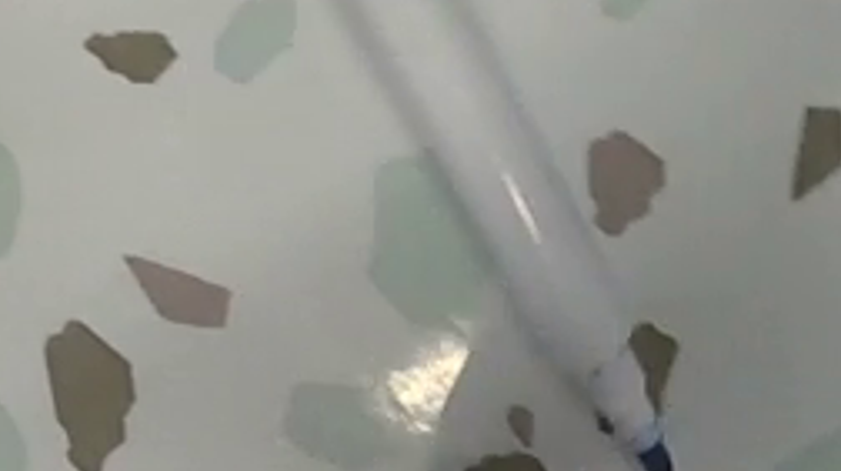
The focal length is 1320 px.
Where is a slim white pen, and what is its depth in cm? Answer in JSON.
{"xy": [422, 41], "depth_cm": 14.0}
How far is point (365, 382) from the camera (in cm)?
15.6
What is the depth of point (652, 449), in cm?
15.2
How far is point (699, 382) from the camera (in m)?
0.148
